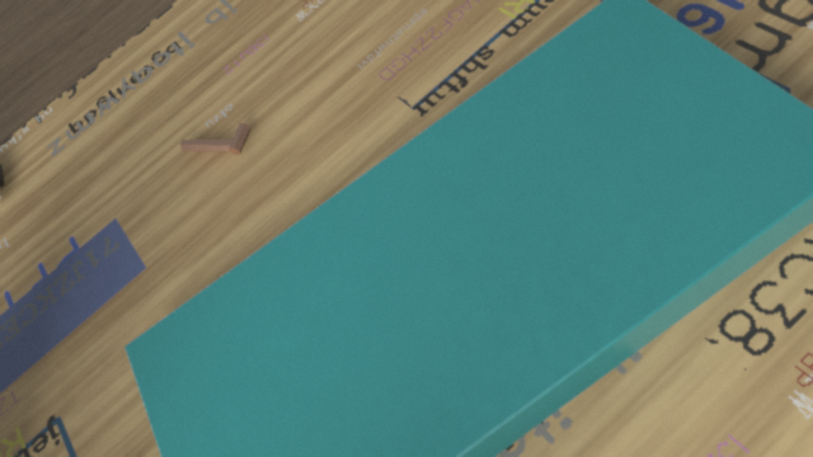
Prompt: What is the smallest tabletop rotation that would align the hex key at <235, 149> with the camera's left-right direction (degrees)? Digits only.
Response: 15

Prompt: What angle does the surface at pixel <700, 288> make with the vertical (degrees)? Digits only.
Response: 0

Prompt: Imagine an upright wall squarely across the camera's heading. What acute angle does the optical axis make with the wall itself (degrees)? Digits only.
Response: 36

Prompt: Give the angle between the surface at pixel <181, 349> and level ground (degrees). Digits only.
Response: 0

